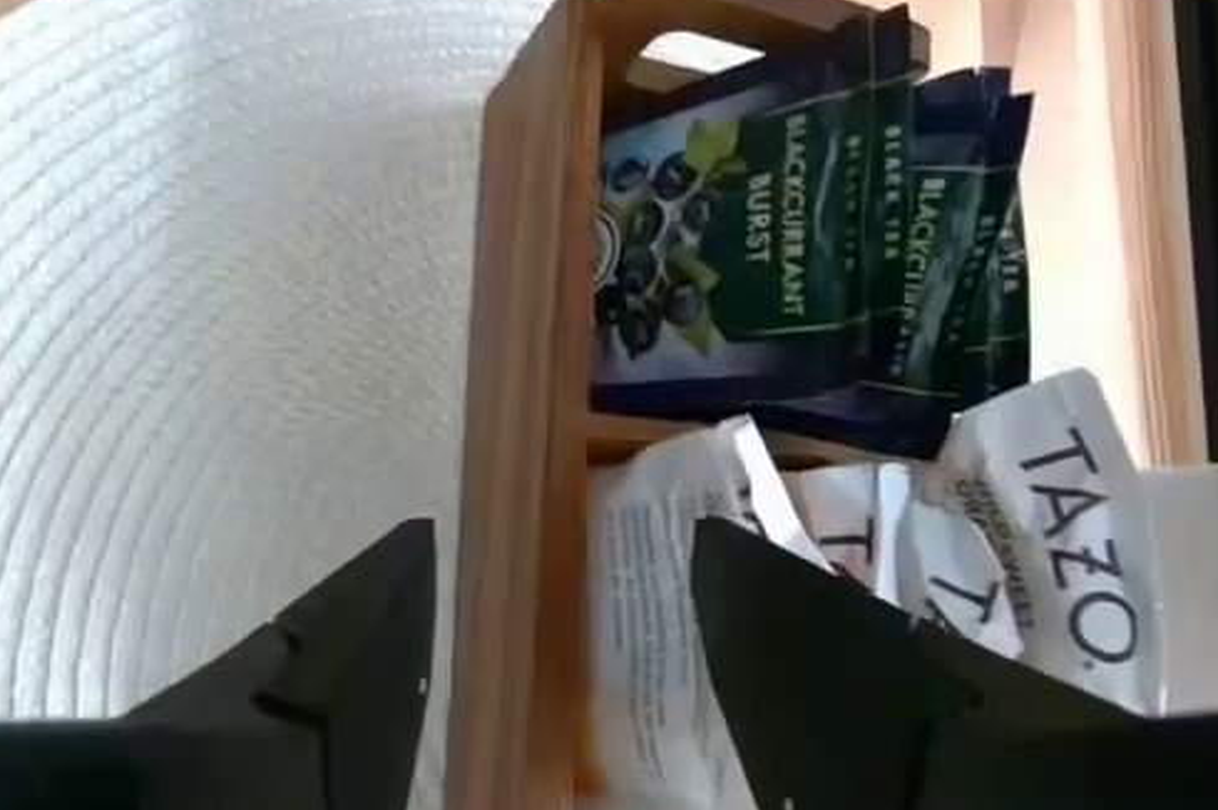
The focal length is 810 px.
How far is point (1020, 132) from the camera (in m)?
0.147
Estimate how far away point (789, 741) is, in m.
0.079
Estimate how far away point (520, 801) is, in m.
0.138
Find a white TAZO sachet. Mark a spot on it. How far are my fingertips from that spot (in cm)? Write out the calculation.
Where the fingertips would meet: at (585, 548), depth ≈ 10.9 cm
White TAZO sachet: at (1037, 473), depth ≈ 12.2 cm
Forward = object depth - fingertip depth = 12.2 - 10.9 = 1.3 cm
Right of the fingertips ≈ 7.0 cm
Down from the fingertips ≈ -0.9 cm
Distance = √(forward² + right² + down²) = √(1.3² + 7.0² + (-0.9)²) = 7.2 cm
